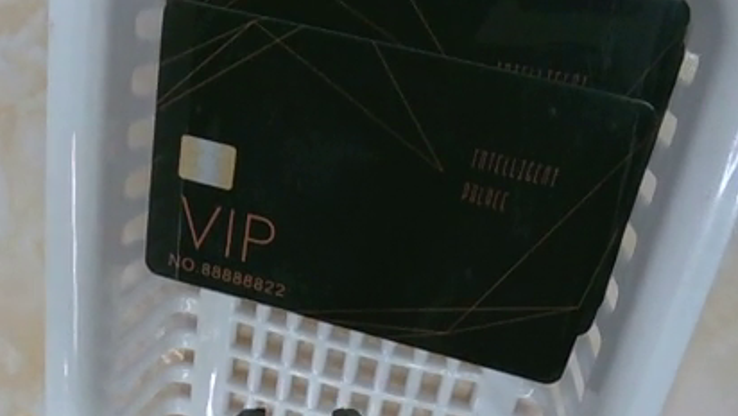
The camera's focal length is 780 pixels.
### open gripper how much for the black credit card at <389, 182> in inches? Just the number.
2.1

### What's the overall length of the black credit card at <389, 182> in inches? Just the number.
3.4

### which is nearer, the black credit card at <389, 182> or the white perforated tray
black credit card

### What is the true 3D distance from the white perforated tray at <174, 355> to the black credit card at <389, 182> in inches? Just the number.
3.0

